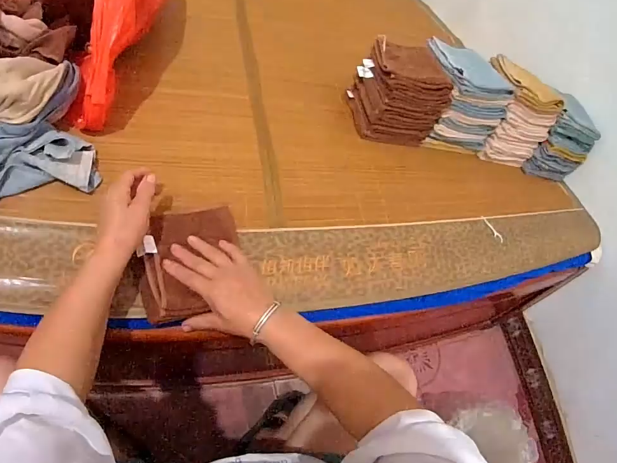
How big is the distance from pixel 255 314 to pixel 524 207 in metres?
0.671

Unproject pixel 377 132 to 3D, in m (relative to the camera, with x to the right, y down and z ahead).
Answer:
(0.136, -0.192, 0.736)

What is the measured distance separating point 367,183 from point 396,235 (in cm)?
10.5

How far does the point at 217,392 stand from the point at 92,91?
67.9 cm

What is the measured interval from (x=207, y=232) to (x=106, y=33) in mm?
321

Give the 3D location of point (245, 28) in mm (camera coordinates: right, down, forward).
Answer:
(-154, -479, 834)

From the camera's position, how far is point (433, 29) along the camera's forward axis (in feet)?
4.234

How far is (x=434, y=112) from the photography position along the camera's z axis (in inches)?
28.55

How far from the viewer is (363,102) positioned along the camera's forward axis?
2.451 ft

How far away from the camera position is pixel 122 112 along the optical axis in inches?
22.59

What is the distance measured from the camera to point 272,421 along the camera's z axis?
0.810 meters

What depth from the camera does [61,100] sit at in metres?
0.480

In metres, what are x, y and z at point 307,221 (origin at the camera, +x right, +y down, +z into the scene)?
(-0.001, -0.015, 0.607)

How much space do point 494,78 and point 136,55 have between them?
2.481ft

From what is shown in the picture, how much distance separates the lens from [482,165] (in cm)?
83.2

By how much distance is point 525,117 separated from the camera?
0.774m

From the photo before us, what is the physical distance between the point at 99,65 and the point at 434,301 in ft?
2.109

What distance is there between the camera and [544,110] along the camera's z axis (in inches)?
29.73
